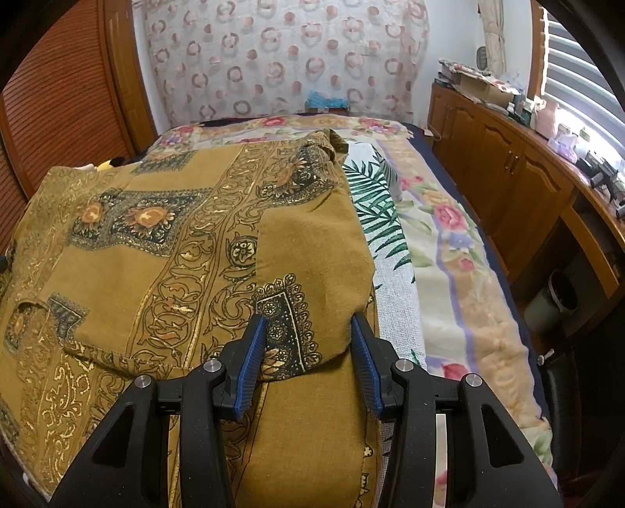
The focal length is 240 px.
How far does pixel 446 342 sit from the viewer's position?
0.358 m

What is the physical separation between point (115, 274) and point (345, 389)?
17.4 centimetres

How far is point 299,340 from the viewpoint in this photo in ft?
0.356

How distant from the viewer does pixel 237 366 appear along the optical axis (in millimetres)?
77

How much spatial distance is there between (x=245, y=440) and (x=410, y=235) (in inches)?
21.90

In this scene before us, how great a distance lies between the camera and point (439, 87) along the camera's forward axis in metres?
1.290

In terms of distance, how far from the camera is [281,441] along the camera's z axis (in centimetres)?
8.0

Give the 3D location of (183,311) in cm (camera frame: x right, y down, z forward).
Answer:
(-7.1, 3.1, 12.6)

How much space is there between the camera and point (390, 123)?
1.104 m

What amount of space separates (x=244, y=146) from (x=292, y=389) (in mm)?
264

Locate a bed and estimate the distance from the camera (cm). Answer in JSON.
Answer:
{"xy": [449, 250], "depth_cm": 50.7}

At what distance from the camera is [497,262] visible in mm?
490

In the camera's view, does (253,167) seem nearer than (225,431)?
No

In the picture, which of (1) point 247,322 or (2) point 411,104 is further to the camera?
(2) point 411,104

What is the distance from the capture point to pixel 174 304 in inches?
5.06

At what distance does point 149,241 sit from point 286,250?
0.383ft

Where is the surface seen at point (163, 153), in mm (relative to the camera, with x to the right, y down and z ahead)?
(-737, -547, 997)

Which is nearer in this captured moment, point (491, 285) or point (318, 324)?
point (318, 324)
